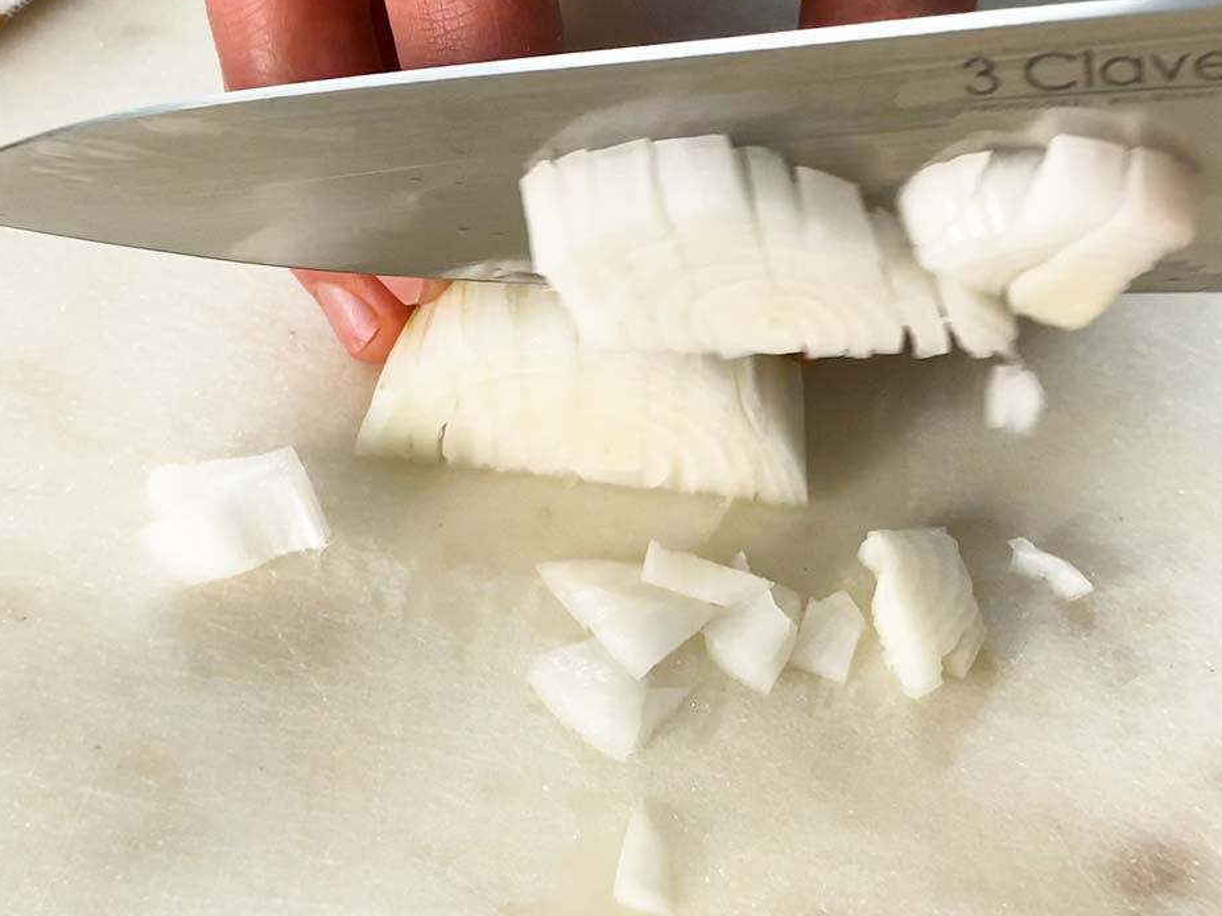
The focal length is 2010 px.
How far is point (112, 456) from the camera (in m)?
0.317
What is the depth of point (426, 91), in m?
0.262
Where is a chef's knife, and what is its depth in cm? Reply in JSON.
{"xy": [766, 95], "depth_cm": 25.7}
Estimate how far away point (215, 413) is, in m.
0.322
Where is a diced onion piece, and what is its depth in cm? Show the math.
Position in the image: (583, 403)
Edge pixels: (387, 368), (801, 441)
Size in the image = √((801 - 387)² + (441 - 368)²) = 420 px
Real size ≈ 6.4 cm
Distance from the camera = focal length · real size / size in the image = 2010 · 6.4 / 420 = 30.6 cm
